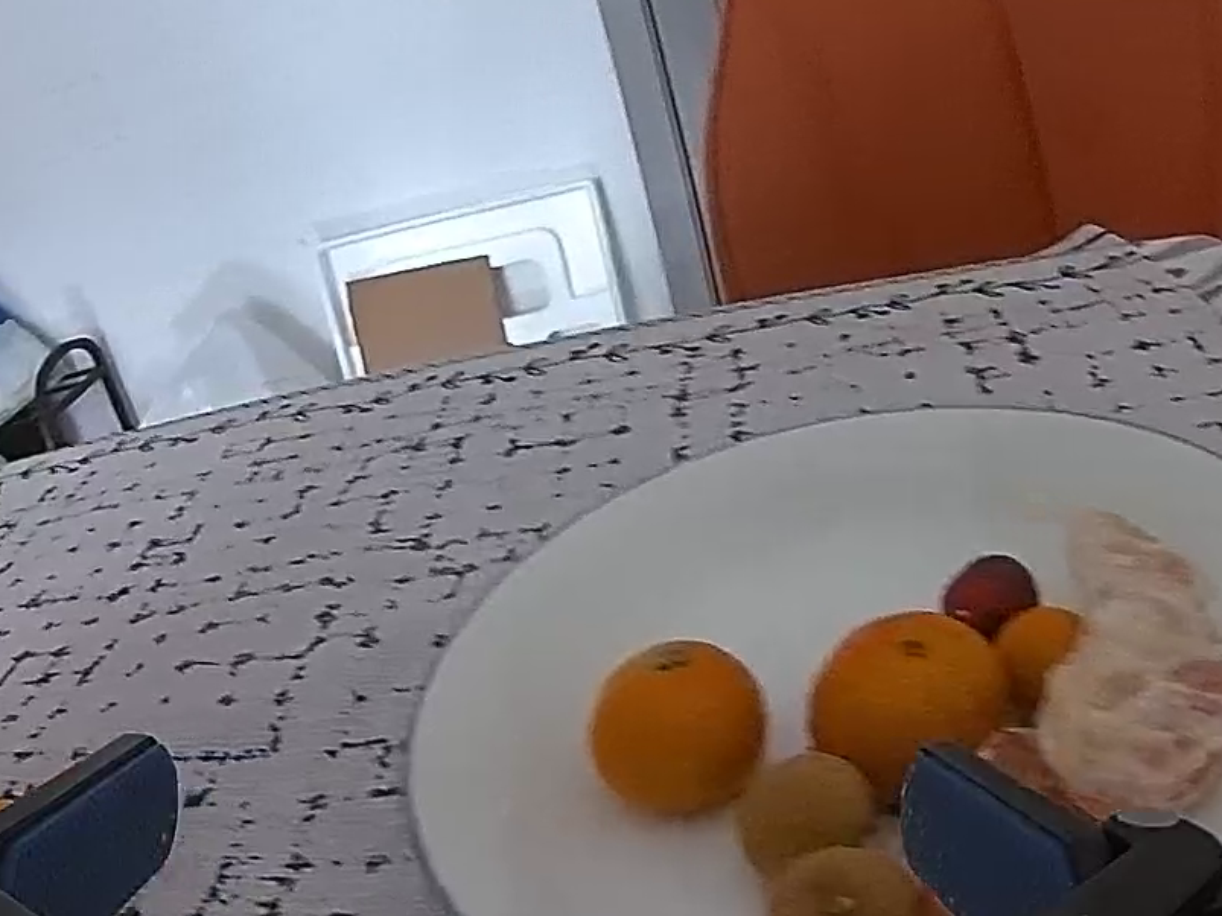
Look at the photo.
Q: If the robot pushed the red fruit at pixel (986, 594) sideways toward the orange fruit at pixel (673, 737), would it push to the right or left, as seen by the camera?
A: left
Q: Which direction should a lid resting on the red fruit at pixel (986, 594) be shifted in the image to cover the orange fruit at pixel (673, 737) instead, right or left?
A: left
